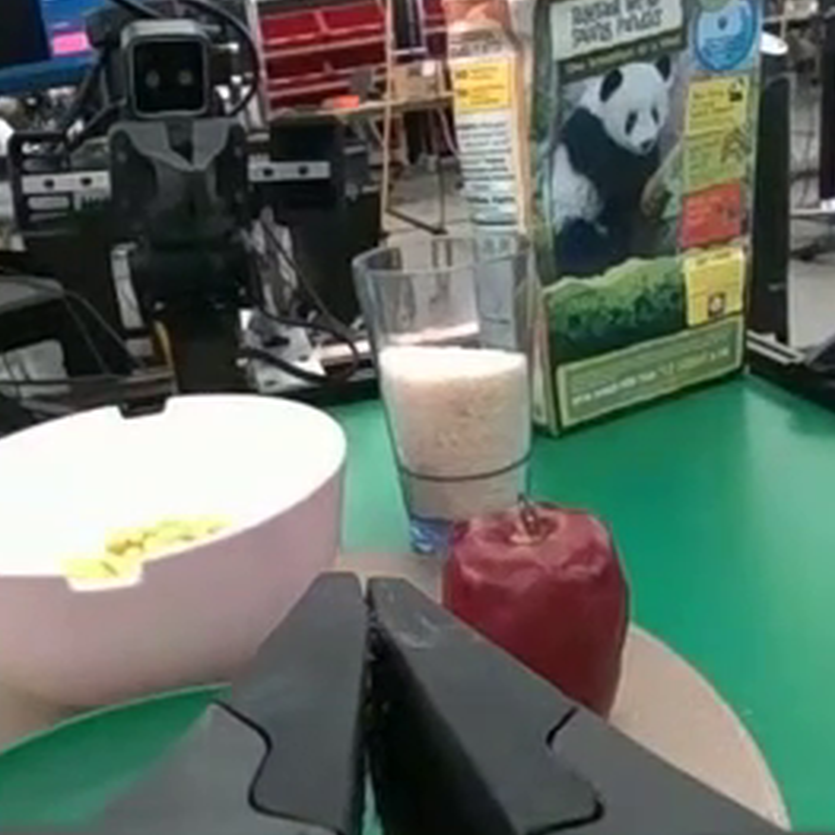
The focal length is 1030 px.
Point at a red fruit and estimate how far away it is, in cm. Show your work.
Location: (534, 592)
Opposite edges: (464, 522), (624, 637)
Size in pixels = √((624 − 464)² + (637 − 522)²) = 197 px
True size ≈ 6.6 cm
Distance = focal length × true size / size in pixels = 1030 × 6.6 / 197 = 34.5 cm
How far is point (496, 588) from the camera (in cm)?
34.0
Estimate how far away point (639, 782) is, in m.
0.063
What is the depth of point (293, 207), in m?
0.593
